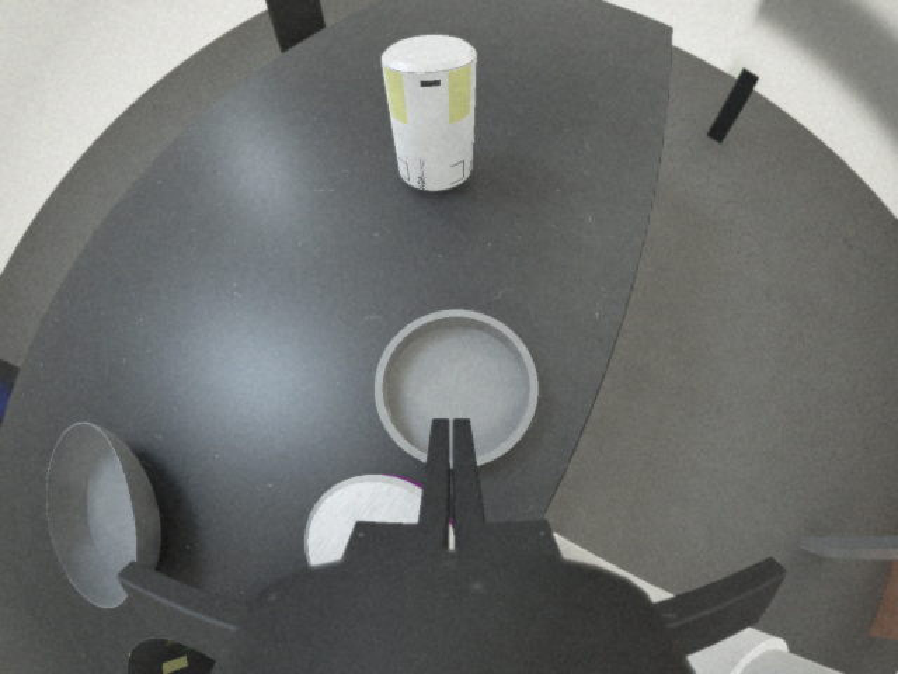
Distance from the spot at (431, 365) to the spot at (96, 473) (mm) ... 330
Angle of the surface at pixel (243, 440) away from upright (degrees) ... 90
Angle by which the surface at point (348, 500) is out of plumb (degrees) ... 90
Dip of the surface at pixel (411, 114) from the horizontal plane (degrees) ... 90
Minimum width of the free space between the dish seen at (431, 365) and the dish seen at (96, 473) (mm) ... 189
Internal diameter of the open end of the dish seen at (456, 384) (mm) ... 88
